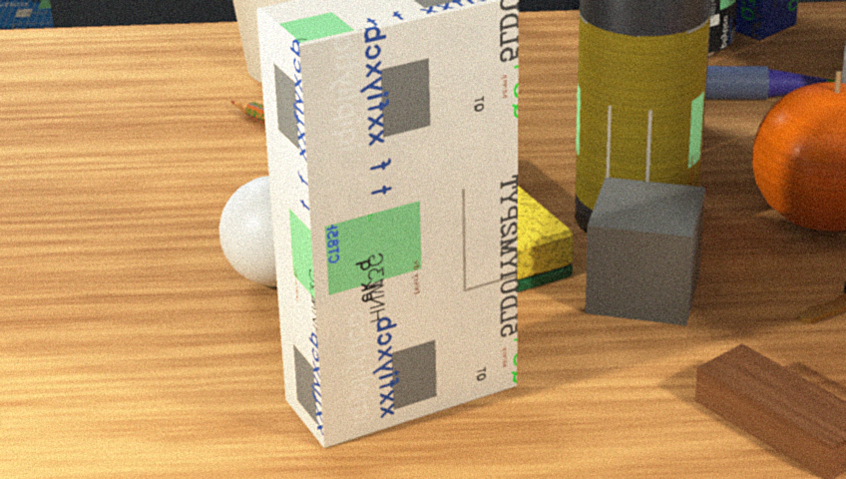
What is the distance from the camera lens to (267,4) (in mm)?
994

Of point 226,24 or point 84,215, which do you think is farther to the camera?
point 226,24

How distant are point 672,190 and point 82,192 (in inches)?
12.00

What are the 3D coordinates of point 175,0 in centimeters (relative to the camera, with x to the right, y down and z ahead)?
(-19.7, -19.0, 144.1)

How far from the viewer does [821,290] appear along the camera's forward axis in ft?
2.705

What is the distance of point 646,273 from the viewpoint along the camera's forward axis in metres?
0.794

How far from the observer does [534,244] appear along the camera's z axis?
0.820 meters

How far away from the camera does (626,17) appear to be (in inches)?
31.69

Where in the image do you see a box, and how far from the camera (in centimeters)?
(392,205), 69.1 centimeters

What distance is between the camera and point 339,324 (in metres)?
0.705

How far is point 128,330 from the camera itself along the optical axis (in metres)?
0.809

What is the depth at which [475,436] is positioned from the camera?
0.735 metres

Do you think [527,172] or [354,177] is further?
[527,172]

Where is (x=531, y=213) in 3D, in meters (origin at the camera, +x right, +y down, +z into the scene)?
(0.050, -0.012, 0.843)

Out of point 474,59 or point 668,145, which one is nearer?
point 474,59

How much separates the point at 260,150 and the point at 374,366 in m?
0.264

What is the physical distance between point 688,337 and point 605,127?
0.109 metres

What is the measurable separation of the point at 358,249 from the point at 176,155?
0.941ft
